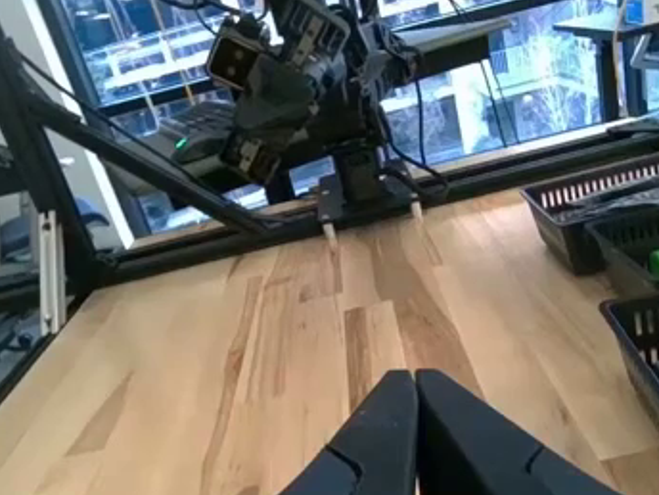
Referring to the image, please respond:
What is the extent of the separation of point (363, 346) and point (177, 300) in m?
0.28

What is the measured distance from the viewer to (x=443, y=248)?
0.63 meters

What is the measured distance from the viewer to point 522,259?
0.56 meters

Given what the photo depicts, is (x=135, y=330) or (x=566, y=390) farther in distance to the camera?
(x=135, y=330)

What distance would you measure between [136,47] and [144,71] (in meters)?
0.13

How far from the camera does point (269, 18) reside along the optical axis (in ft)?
2.08

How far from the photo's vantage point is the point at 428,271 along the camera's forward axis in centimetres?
58.6

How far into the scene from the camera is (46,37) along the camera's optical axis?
3.24 metres

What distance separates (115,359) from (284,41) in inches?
12.79

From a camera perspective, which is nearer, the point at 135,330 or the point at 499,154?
the point at 135,330

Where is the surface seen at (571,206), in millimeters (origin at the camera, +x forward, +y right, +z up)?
(558, 220, 37)

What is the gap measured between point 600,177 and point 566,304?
163 mm

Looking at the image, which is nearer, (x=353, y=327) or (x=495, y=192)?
(x=353, y=327)

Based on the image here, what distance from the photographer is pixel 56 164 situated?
739 millimetres

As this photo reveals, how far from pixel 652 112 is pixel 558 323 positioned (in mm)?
3482

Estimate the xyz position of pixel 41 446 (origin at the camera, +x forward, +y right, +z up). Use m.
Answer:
(0.472, -0.216, -0.149)

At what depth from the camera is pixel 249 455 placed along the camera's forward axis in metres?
0.39

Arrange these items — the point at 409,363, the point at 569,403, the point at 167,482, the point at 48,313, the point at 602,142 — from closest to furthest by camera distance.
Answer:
1. the point at 569,403
2. the point at 167,482
3. the point at 409,363
4. the point at 48,313
5. the point at 602,142

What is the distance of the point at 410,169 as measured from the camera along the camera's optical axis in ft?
2.76

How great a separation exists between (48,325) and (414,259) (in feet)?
1.32

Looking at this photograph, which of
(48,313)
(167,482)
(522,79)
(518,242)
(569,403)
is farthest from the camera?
(522,79)

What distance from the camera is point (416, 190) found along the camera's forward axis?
2.443 feet

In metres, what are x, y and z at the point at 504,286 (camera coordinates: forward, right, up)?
(0.516, 0.148, -0.033)
